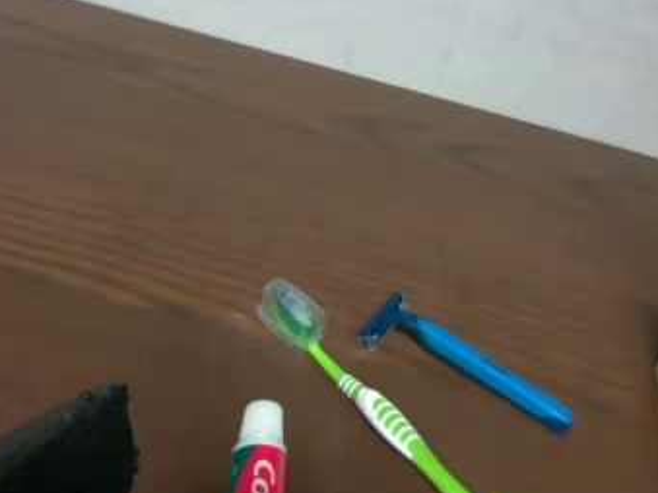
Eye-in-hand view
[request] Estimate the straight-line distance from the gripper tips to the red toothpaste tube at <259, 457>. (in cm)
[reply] 17.0cm.
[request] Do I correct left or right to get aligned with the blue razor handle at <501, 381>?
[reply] Right.
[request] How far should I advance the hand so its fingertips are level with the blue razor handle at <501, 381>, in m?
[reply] 0.173m.
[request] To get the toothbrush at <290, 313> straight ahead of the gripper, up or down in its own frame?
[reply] Down.
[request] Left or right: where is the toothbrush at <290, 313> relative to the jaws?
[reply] Left.
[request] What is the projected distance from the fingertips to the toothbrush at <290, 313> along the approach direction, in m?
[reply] 0.185m.
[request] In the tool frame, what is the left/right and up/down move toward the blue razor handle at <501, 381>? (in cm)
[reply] Right by 4.0cm, then down by 15.5cm.
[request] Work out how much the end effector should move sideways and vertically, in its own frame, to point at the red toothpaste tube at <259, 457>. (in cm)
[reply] Left by 6.2cm, then down by 12.4cm.
